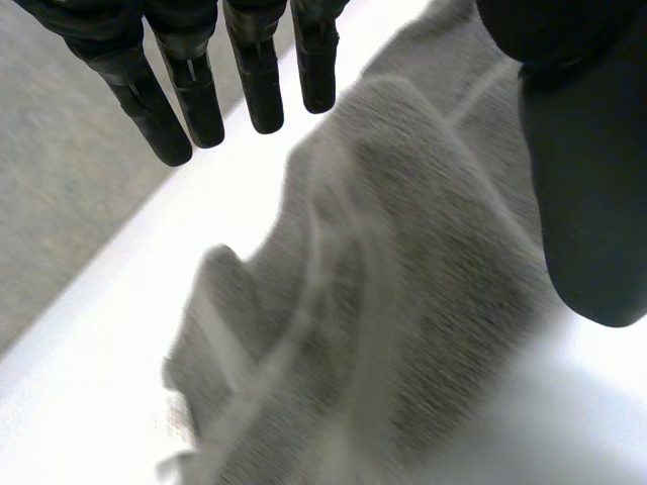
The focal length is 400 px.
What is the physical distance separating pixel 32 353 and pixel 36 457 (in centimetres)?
23.3

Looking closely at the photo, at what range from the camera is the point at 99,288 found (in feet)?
1.79

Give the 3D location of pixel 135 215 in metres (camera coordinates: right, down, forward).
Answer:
(-0.321, -0.052, 0.674)

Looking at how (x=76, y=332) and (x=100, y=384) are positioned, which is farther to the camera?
(x=76, y=332)

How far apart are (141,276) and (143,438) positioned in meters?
0.24

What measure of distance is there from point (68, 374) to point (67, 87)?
423mm

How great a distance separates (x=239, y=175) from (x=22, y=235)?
364 mm

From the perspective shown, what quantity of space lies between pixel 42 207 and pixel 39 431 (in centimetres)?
36.0

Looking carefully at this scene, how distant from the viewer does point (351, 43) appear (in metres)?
0.62

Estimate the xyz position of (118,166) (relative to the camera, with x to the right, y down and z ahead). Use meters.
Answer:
(-0.341, -0.132, 0.654)

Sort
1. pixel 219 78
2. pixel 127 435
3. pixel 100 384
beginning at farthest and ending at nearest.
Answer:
pixel 219 78 > pixel 100 384 > pixel 127 435

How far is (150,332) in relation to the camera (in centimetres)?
38.5

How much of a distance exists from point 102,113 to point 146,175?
0.374ft

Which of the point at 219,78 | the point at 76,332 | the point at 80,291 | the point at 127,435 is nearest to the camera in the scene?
the point at 127,435

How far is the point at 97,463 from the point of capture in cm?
30.6

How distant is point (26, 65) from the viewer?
1.823 feet

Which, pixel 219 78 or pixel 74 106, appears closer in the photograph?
pixel 74 106

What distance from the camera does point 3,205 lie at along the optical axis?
57.7 centimetres

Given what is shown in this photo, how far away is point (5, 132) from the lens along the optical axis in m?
0.56

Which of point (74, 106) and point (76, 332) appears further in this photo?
point (74, 106)

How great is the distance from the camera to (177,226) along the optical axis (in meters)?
0.53

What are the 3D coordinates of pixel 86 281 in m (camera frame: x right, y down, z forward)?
(-0.366, 0.055, 0.606)

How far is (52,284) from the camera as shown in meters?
0.64
